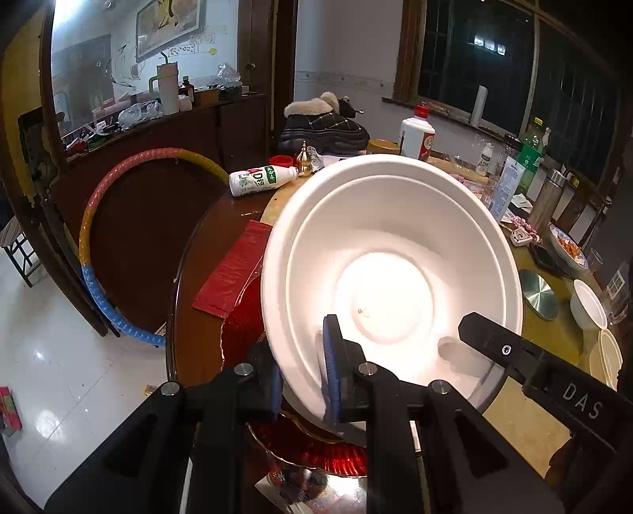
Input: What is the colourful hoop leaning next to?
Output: A dark brown wooden cabinet
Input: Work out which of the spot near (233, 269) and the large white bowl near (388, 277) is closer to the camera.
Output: the large white bowl
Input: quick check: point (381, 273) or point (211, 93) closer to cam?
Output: point (381, 273)
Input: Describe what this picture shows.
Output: A black gripper is in front of a big white basin on a cluttered table, with bottles, bowls and a dark window behind it and a colourful hoop to the left.
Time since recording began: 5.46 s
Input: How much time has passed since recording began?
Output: 5.46 s
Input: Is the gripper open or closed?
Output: The gripper is open.
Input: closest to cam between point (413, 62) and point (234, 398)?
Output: point (234, 398)
